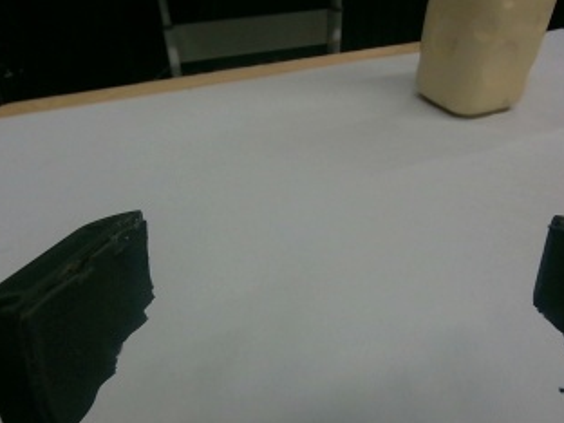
<question>At what distance from the camera does the cup at 478,51 appear? I need it in cm.</question>
<answer>~31.2 cm</answer>
<question>which is deeper point 344,154 or point 373,111</question>
<answer>point 373,111</answer>
<question>Work out how far point 306,275 is from the camera's viewpoint. I need it in cm.</question>
<answer>~20.6 cm</answer>
<question>Estimate how far from the lens point 391,22 is. I need it in cm.</question>
<answer>~227.5 cm</answer>
<question>In three-dimensional space, how far apart are the cup at 478,51 and point 373,111? I need it in cm.</question>
<answer>~10.0 cm</answer>
<question>How much more distant than point 174,333 is point 2,131? I need it in cm.</question>
<answer>~16.9 cm</answer>
<question>How far from the camera would you say point 358,293 is? I need it in cm.</question>
<answer>~19.6 cm</answer>
<question>How far is point 174,333 from point 391,22? I need it in cm.</question>
<answer>~249.8 cm</answer>
